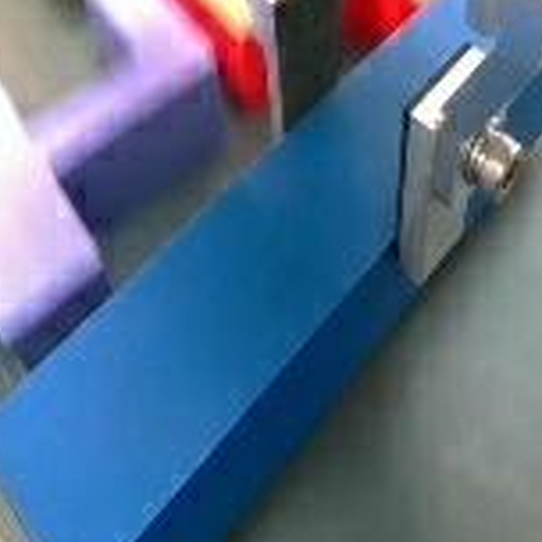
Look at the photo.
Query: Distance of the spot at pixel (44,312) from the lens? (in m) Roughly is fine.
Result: 0.16 m.
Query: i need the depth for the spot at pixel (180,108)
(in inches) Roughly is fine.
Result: Roughly 8 in from the viewpoint.
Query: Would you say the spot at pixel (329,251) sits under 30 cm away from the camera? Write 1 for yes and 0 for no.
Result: 1
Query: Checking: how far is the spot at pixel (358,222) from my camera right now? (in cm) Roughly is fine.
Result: It's 15 cm away.
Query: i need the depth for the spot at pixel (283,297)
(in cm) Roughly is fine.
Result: Depth: 14 cm.
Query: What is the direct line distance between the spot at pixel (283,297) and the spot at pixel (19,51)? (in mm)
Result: Approximately 177 mm.
